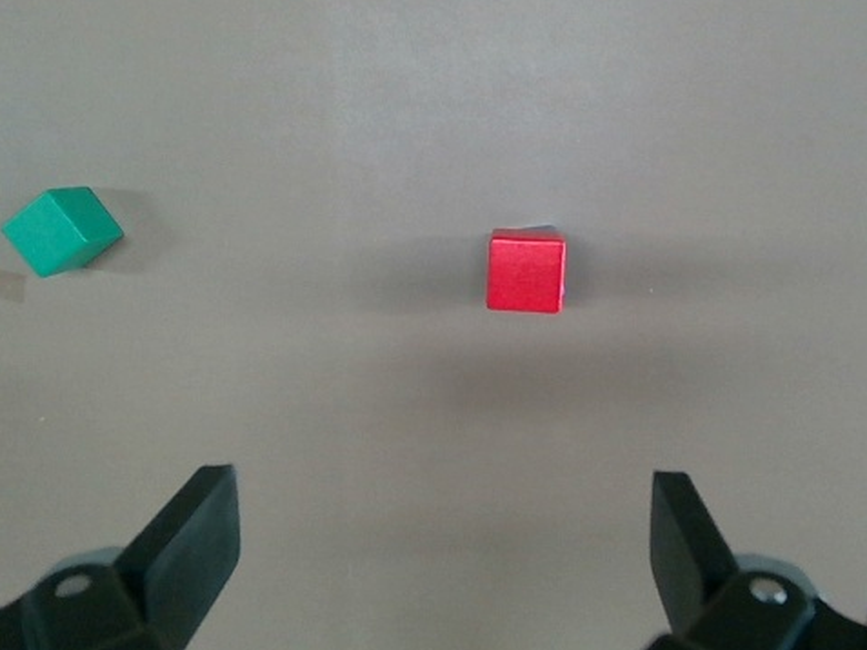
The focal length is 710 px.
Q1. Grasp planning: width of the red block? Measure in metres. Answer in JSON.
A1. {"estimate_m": 0.050}

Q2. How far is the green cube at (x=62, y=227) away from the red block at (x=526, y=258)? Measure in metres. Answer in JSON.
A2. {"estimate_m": 0.344}

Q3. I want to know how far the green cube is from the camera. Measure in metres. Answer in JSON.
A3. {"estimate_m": 0.515}

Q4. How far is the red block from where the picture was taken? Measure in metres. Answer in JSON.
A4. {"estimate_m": 0.465}

